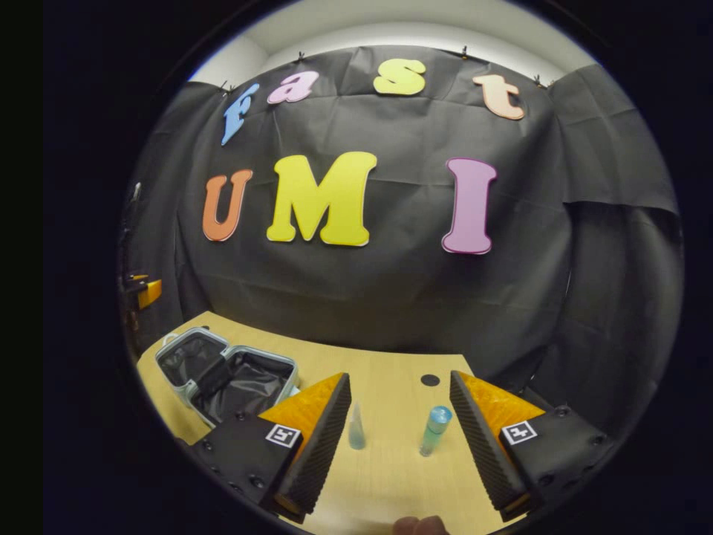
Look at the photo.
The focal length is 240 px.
1. Which is nearer in depth, the point at 310,354 or the point at 242,178?
The point at 310,354.
2. Which is nearer in depth, the point at 261,221 or the point at 359,361?
The point at 359,361.
3. Figure out whether the point at 594,348 or the point at 560,297 is nearer the camera.
The point at 594,348.
4. Please tell me the depth of the point at 434,354 as seen from the camera.
Around 67.6 centimetres.
